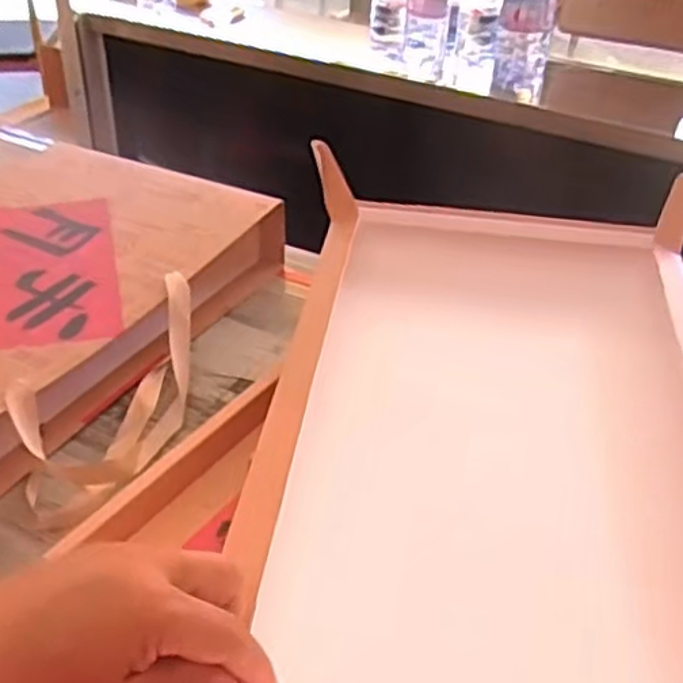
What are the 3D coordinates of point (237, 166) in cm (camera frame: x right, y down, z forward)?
(-31.6, -53.4, 251.4)

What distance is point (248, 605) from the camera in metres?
0.407

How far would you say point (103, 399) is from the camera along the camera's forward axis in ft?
2.245

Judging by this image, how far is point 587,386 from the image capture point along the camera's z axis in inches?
22.62

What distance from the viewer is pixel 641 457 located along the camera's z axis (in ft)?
1.717

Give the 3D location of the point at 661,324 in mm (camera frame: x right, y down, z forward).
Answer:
(242, -13, 626)

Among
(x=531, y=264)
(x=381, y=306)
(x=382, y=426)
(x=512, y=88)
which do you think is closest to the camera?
(x=382, y=426)

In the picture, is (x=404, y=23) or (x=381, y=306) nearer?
(x=381, y=306)

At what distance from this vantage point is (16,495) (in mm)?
591

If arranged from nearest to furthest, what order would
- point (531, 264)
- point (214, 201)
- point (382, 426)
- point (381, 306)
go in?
point (382, 426) → point (381, 306) → point (531, 264) → point (214, 201)

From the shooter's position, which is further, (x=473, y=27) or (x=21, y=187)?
(x=473, y=27)

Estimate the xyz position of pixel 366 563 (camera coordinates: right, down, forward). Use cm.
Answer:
(1.5, 13.3, 49.3)

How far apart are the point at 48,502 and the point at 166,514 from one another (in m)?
0.107

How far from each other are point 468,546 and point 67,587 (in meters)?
0.252

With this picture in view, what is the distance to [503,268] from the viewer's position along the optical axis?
703 millimetres

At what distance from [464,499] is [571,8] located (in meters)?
0.963

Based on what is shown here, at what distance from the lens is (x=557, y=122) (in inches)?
44.93

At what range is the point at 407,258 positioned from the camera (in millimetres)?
700

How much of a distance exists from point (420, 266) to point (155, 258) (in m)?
0.242

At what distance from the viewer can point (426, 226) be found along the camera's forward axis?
2.430ft

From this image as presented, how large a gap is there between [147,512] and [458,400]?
8.70 inches

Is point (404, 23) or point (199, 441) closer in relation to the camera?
point (199, 441)

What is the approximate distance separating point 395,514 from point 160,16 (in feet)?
3.471
